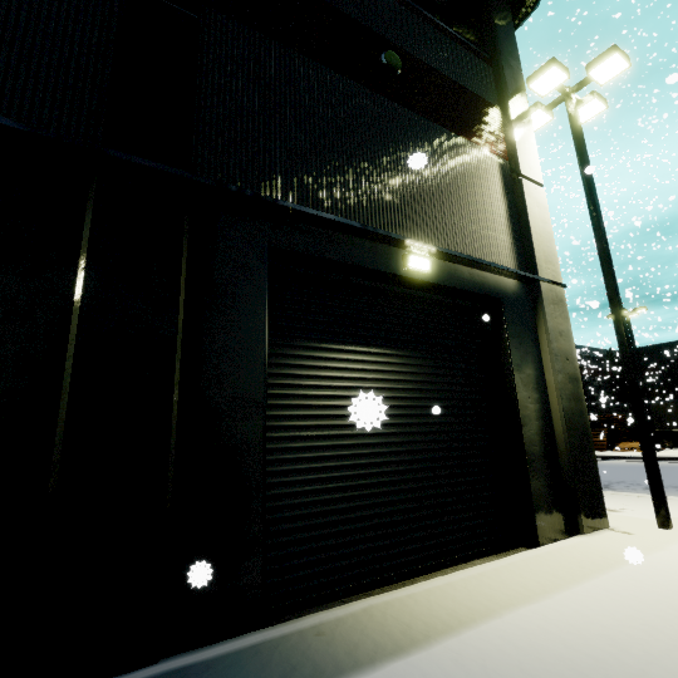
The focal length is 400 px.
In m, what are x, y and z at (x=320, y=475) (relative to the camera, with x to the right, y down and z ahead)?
(-0.25, 1.79, 5.39)

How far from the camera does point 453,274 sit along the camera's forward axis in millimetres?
7279

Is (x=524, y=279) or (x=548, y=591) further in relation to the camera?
(x=524, y=279)

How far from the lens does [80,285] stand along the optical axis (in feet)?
12.6

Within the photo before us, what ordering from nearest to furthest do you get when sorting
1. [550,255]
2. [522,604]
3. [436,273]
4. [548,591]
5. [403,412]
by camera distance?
[522,604], [548,591], [403,412], [436,273], [550,255]

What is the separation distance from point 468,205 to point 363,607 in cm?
704

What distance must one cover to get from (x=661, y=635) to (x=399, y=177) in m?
6.73

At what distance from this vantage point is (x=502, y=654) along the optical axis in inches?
139

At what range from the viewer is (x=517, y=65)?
1018 centimetres

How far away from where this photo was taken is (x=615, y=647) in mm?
3588

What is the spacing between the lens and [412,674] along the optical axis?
3.29 meters

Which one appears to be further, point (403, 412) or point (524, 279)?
point (524, 279)

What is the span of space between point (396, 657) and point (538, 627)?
1.48m

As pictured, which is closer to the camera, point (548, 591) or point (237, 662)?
point (237, 662)

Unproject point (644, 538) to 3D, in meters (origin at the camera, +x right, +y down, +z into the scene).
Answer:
(5.21, 3.37, 7.00)

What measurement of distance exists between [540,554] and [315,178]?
6672 millimetres

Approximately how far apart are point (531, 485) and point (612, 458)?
2348 cm

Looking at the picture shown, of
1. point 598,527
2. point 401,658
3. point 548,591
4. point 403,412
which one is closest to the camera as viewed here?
point 401,658

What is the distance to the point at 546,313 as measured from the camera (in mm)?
8291

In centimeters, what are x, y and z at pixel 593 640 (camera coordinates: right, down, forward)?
(227, 269, 369)

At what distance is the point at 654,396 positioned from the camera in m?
38.7

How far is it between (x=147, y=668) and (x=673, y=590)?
18.6ft

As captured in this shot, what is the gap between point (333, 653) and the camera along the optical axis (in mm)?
3628
